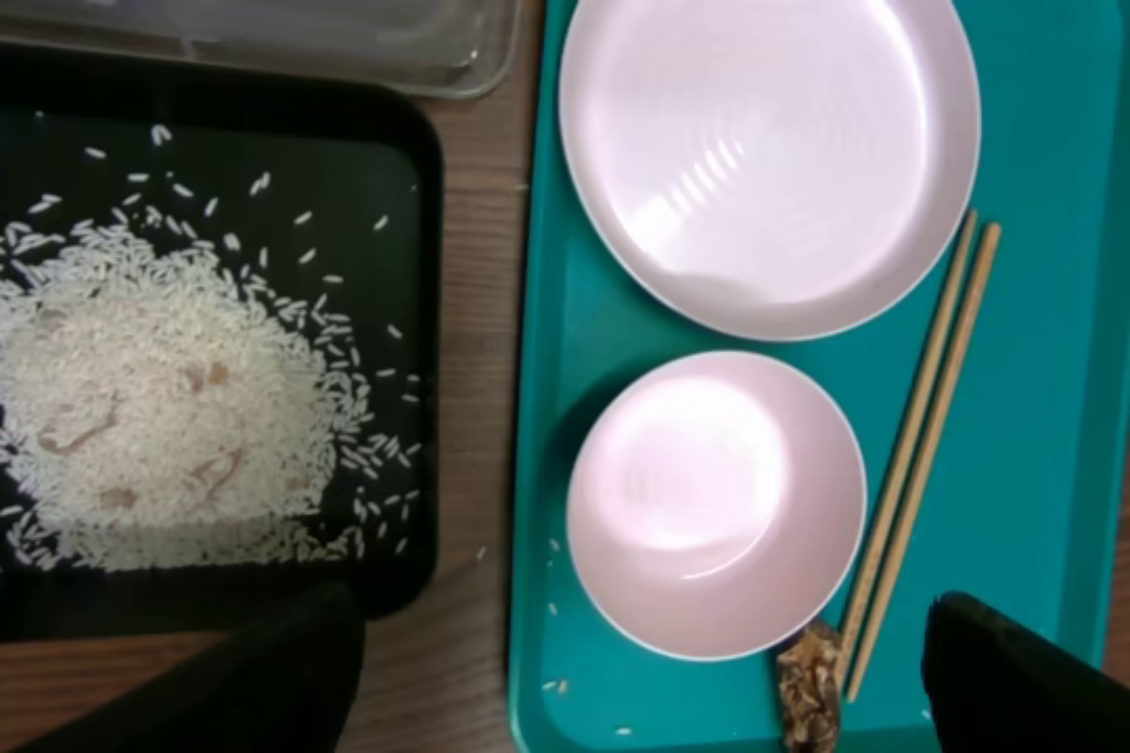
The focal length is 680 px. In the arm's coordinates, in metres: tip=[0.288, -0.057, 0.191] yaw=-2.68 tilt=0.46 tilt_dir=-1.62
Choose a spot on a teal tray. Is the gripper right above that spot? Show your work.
Teal tray: pixel (1013, 530)
Going straight down, the gripper lands at: (533, 434)
Offset right in the image ≈ 0.243 m
Offset up in the image ≈ -0.057 m
Image right, in the arm's axes = (cos(yaw), sin(yaw)) = (cos(-2.68), sin(-2.68)) = (-0.895, -0.445)
Image up, in the arm's axes = (-sin(yaw), cos(yaw)) = (0.445, -0.895)
Move = offset right × image right + offset up × image up = 0.243 × (-0.895, -0.445) + (-0.057) × (0.445, -0.895) = (-0.243, -0.057) m
New position = tip + move = (0.288, -0.057) + (-0.243, -0.057) = (0.045, -0.114) m
Length of the move = √((-0.243)² + (-0.057)²) = 0.250 m
Lined up (within 0.02 m)? 0.250 ≥ 0.02, so no
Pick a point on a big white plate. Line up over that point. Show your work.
Big white plate: pixel (773, 116)
Going straight down, the gripper lands at: (533, 434)
Offset right in the image ≈ 0.103 m
Offset up in the image ≈ 0.137 m
Image right, in the arm's axes = (cos(yaw), sin(yaw)) = (cos(-2.68), sin(-2.68)) = (-0.895, -0.445)
Image up, in the arm's axes = (-sin(yaw), cos(yaw)) = (0.445, -0.895)
Move = offset right × image right + offset up × image up = 0.103 × (-0.895, -0.445) + 0.137 × (0.445, -0.895) = (-0.031, -0.168) m
New position = tip + move = (0.288, -0.057) + (-0.031, -0.168) = (0.257, -0.225) m
Length of the move = √((-0.031)² + (-0.168)²) = 0.171 m
Lined up to begin with (within 0.02 m)? 0.171 ≥ 0.02, so no
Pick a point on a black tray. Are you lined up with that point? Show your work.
Black tray: pixel (340, 137)
Going straight down, the gripper lands at: (533, 434)
Offset right in the image ≈ -0.073 m
Offset up in the image ≈ 0.116 m
Image right, in the arm's axes = (cos(yaw), sin(yaw)) = (cos(-2.68), sin(-2.68)) = (-0.895, -0.445)
Image up, in the arm's axes = (-sin(yaw), cos(yaw)) = (0.445, -0.895)
Move = offset right × image right + offset up × image up = -0.073 × (-0.895, -0.445) + 0.116 × (0.445, -0.895) = (0.117, -0.071) m
New position = tip + move = (0.288, -0.057) + (0.117, -0.071) = (0.405, -0.128) m
Length of the move = √(0.117² + (-0.071)²) = 0.137 m
Lined up (within 0.02 m)? 0.137 ≥ 0.02, so no
